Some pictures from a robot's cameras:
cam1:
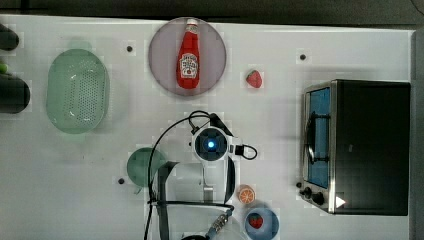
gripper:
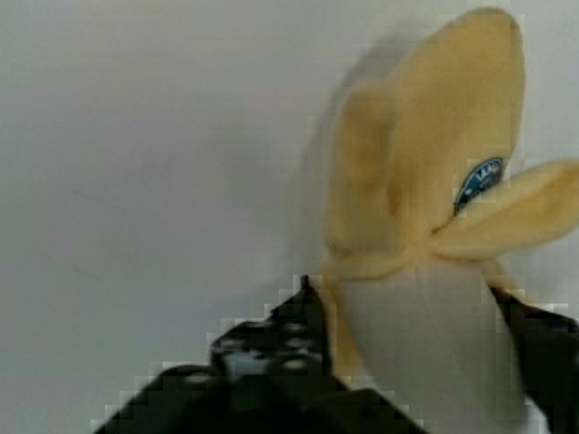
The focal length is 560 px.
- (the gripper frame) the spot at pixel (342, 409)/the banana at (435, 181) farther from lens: the banana at (435, 181)
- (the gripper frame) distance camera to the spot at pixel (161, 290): 17 centimeters
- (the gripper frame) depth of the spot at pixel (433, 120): 16 centimeters
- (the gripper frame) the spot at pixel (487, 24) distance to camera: 16 centimeters
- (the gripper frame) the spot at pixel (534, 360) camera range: 14 centimeters
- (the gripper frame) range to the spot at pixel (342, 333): 16 centimeters
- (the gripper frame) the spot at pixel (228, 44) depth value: 17 centimeters
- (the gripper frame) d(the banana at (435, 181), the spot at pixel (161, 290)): 9 centimeters
